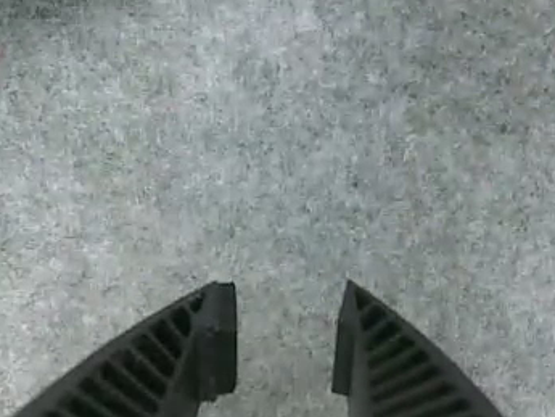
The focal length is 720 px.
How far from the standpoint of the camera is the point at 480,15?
9.77 inches

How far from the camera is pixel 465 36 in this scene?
24.9cm

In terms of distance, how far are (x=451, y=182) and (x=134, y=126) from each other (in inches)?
4.40

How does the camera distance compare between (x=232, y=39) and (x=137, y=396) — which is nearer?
(x=137, y=396)

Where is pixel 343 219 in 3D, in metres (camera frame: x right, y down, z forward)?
(0.023, 0.004, 0.253)

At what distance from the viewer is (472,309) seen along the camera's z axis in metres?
0.26

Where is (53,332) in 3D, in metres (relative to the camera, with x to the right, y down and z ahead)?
(-0.078, 0.043, 0.254)

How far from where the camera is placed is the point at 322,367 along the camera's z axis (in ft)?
0.85

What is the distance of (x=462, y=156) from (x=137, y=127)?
113 millimetres

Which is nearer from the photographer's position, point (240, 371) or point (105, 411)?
point (105, 411)

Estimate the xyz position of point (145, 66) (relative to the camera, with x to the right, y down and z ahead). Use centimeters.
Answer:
(-4.5, -4.8, 24.5)

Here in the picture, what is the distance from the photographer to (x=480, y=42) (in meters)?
0.25

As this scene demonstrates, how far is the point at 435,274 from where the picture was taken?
25.7 cm

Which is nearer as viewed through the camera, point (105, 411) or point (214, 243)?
point (105, 411)

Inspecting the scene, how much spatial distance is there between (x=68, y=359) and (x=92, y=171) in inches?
2.62

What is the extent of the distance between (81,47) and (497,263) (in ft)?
0.53

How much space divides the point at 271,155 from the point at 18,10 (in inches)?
3.82

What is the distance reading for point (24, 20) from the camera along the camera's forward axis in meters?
0.24

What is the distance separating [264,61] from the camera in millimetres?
247

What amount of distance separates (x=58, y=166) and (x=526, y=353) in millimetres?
177

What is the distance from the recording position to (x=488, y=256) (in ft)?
0.84
